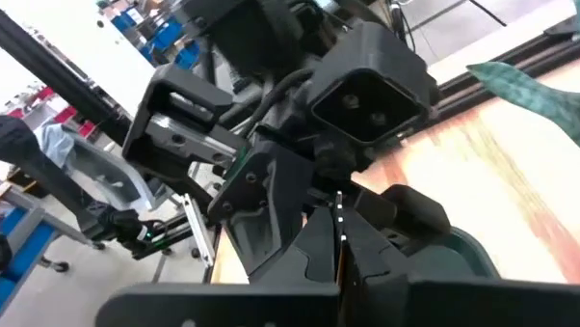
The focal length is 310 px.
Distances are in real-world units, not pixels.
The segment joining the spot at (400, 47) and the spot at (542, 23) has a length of 0.65 meters.
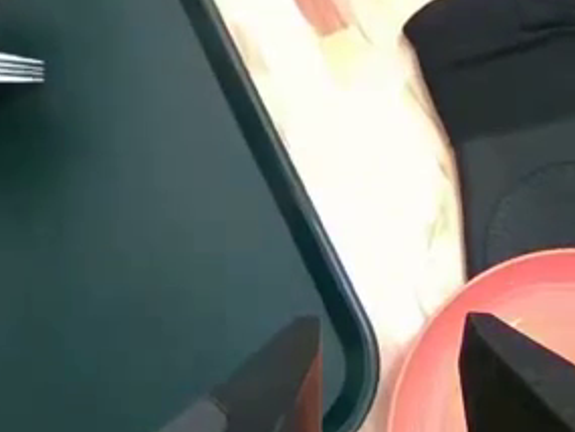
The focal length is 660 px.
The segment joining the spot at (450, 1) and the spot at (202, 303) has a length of 0.30 meters.
